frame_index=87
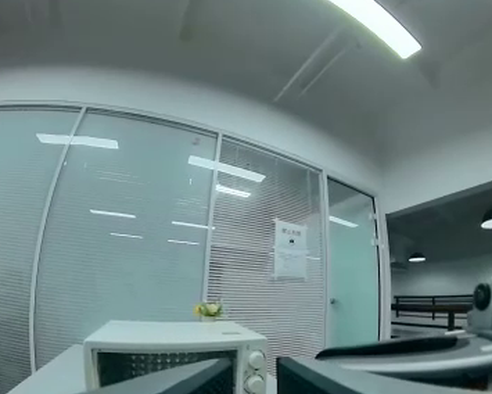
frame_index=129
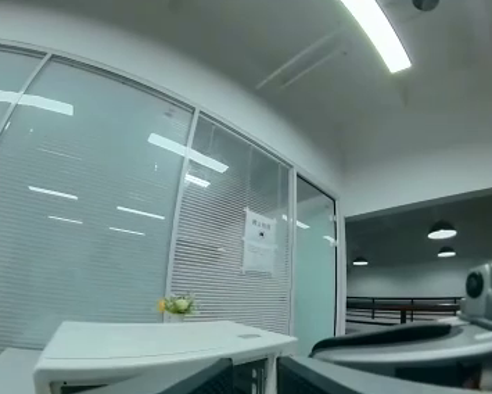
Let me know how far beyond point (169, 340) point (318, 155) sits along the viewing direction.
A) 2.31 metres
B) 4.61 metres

A) 2.31 metres

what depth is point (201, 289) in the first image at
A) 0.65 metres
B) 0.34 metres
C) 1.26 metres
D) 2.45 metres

C) 1.26 metres

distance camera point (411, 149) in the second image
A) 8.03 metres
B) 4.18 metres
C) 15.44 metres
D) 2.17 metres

D) 2.17 metres

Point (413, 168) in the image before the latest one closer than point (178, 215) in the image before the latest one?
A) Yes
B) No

B) No

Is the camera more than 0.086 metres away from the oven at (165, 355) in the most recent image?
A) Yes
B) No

A) Yes

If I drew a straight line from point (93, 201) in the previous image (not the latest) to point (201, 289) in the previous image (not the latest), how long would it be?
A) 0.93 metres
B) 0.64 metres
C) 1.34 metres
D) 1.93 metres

A) 0.93 metres

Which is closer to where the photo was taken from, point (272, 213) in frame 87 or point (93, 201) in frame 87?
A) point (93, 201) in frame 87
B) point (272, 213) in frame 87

A) point (93, 201) in frame 87

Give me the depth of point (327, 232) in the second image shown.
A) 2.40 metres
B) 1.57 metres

A) 2.40 metres

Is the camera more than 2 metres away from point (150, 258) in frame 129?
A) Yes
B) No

B) No

